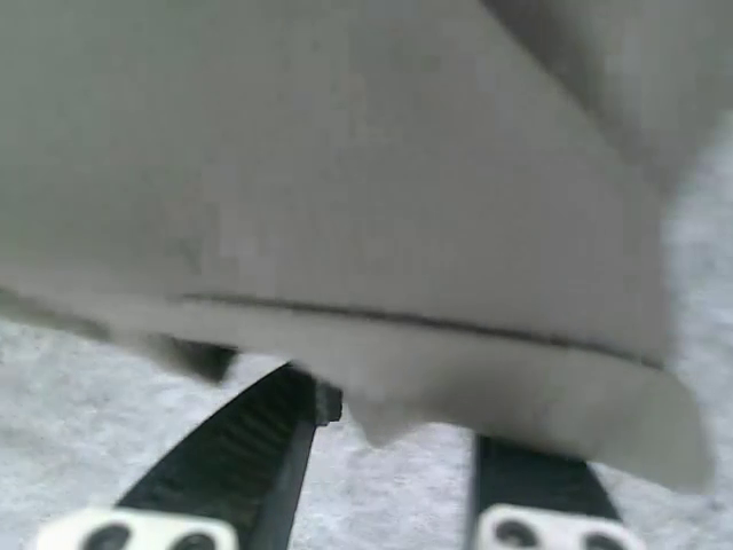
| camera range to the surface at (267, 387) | 0.113 m |
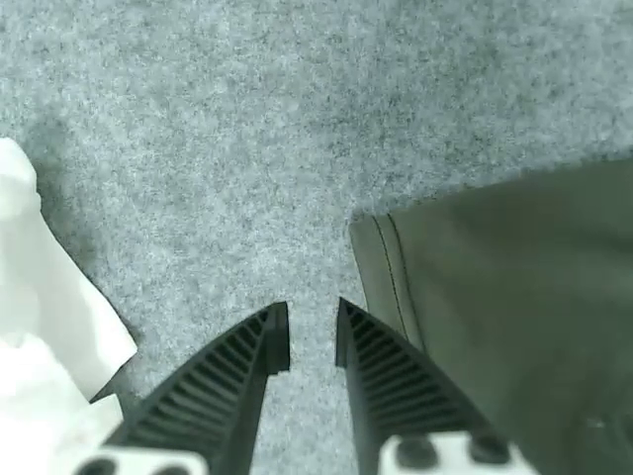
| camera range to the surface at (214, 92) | 0.208 m |
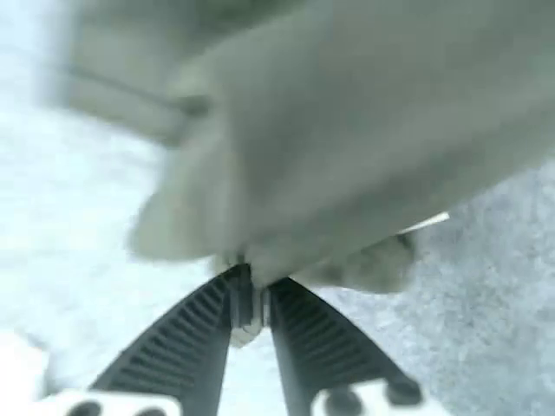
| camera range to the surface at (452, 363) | 0.206 m |
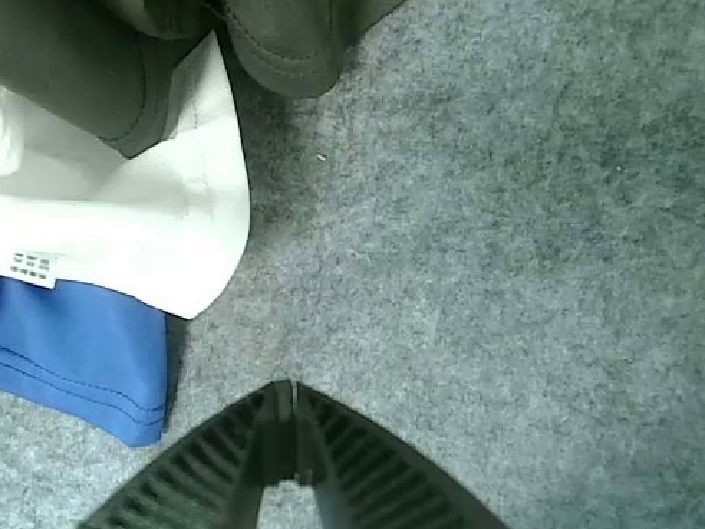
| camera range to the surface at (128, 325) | 0.227 m |
